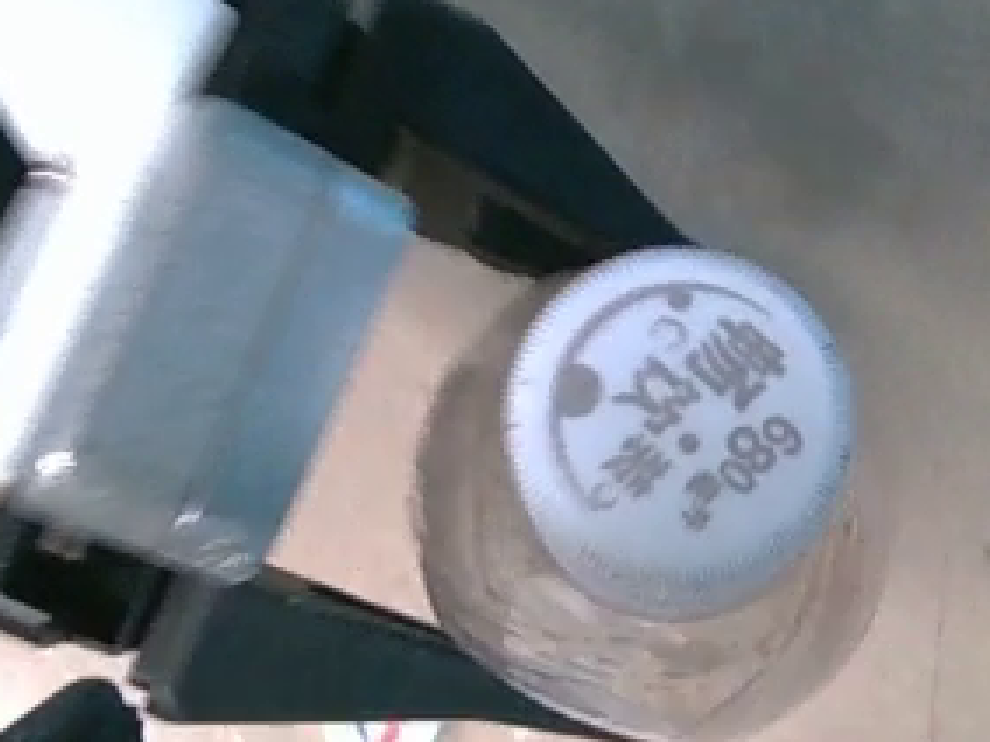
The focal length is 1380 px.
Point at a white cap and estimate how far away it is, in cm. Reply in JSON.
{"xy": [680, 425], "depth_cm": 11.2}
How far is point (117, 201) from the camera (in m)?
0.13
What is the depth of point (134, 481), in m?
0.12
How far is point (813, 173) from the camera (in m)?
0.39
